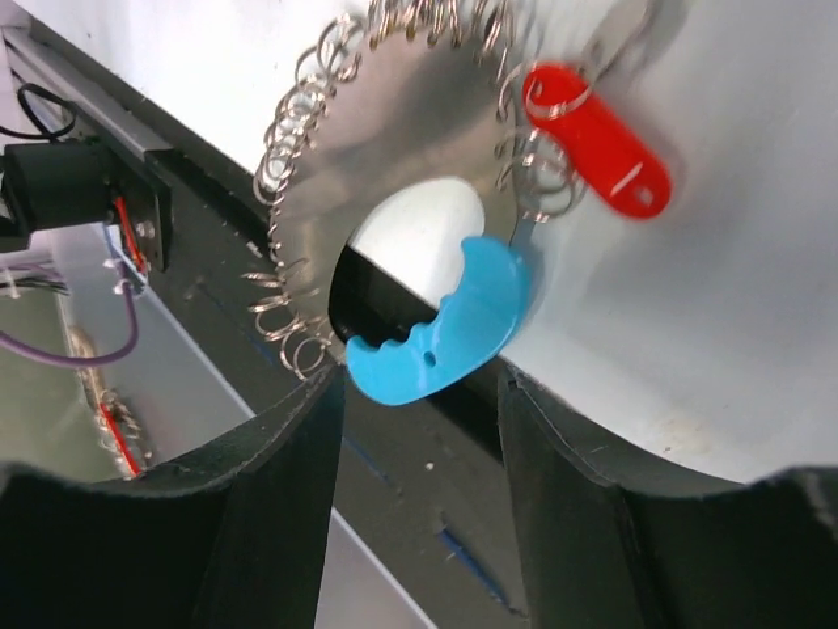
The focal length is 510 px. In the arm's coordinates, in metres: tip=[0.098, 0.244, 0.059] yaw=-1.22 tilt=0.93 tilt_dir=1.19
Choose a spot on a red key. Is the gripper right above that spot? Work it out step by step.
Red key: at (609, 157)
Where the gripper would land: (491, 345)
Error right in the image ≈ 0.035 m
Error up in the image ≈ 0.061 m
Image right, in the arm's axes = (cos(yaw), sin(yaw)) = (cos(-1.22), sin(-1.22)) = (0.344, -0.939)
Image up, in the arm's axes = (-sin(yaw), cos(yaw)) = (0.939, 0.344)
Move = error right · image right + error up · image up = 0.035 · (0.344, -0.939) + 0.061 · (0.939, 0.344) = (0.069, -0.012) m
New position = tip + move = (0.098, 0.244) + (0.069, -0.012) = (0.167, 0.232) m
Distance to move = √(0.069² + (-0.012)²) = 0.070 m
Lined up (within 0.02 m)? 0.070 ≥ 0.02, so no
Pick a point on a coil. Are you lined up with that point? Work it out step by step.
Coil: at (330, 64)
Where the gripper would land: (491, 345)
Error right in the image ≈ -0.088 m
Error up in the image ≈ 0.095 m
Image right, in the arm's axes = (cos(yaw), sin(yaw)) = (cos(-1.22), sin(-1.22)) = (0.344, -0.939)
Image up, in the arm's axes = (-sin(yaw), cos(yaw)) = (0.939, 0.344)
Move = error right · image right + error up · image up = -0.088 · (0.344, -0.939) + 0.095 · (0.939, 0.344) = (0.059, 0.115) m
New position = tip + move = (0.098, 0.244) + (0.059, 0.115) = (0.157, 0.359) m
Distance to move = √(0.059² + 0.115²) = 0.129 m
Lined up (within 0.02 m)? 0.129 ≥ 0.02, so no
